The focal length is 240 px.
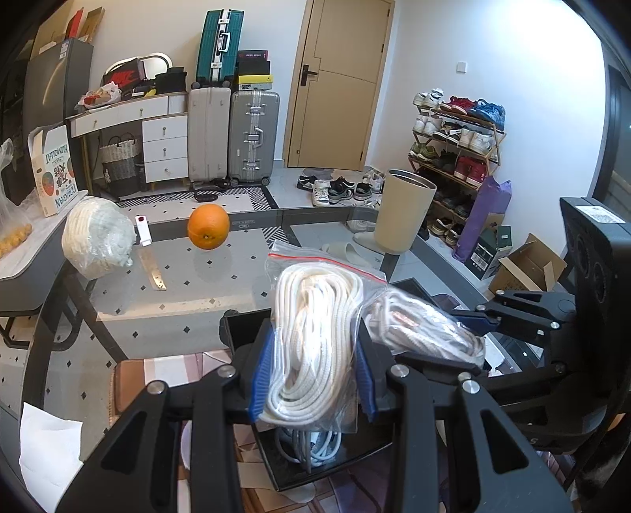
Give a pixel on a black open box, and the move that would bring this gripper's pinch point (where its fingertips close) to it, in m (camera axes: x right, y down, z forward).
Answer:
[237, 324], offset (-0.053, 0.008, 0.029)

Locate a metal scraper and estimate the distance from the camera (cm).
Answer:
(152,268), 28.4 cm

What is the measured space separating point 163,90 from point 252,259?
169.8cm

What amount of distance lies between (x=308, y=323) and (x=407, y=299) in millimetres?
83

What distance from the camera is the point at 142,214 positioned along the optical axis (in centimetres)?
123.8

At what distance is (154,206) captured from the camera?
1.347 m

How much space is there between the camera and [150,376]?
16.9 centimetres

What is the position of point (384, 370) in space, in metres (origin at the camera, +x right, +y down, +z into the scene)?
(0.025, 0.039, 0.079)

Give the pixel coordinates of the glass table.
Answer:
(189, 300)

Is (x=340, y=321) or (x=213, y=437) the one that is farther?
(x=340, y=321)

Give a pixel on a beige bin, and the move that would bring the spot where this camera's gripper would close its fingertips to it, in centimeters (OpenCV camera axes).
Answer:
[402,215], offset (13.7, -10.7, 22.1)

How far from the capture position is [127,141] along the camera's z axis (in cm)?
119.5

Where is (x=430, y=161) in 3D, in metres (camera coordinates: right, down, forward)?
(0.830, -0.720, 1.492)

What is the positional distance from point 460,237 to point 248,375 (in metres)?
1.578

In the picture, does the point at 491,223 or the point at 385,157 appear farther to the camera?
the point at 385,157

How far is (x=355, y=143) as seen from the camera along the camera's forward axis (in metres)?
2.378

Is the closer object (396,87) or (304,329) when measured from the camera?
(304,329)

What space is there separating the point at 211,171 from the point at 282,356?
71.29 inches

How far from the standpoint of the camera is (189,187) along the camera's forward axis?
1.590 metres

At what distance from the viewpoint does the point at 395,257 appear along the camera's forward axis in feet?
1.307

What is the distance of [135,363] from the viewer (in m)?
0.174
